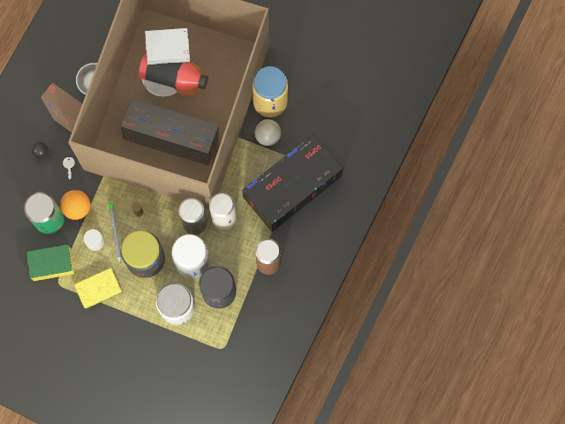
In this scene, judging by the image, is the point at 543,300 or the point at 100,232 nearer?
the point at 100,232

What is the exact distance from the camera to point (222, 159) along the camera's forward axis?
271.0 cm

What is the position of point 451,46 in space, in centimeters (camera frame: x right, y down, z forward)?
(38.1, -37.3, 292.6)

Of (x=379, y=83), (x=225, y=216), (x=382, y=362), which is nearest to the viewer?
(x=225, y=216)

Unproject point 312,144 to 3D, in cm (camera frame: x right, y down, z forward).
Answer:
(6.4, -14.5, 279.7)

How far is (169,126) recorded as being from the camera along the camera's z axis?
280.1cm

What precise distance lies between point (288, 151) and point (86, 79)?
1.570 ft

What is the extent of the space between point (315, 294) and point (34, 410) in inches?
25.34

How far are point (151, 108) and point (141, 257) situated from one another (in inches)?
13.40

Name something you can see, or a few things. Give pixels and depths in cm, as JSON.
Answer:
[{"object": "can", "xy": [222, 210], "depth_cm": 269.9}, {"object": "box", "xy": [169, 132], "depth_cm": 279.6}]

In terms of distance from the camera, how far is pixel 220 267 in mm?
2699

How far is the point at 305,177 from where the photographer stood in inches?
109.46

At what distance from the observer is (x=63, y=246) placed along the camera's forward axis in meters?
2.776

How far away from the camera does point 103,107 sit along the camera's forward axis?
2840 mm

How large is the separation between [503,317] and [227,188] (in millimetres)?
1177

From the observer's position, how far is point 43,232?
281.4 centimetres

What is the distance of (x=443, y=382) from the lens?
11.954 ft
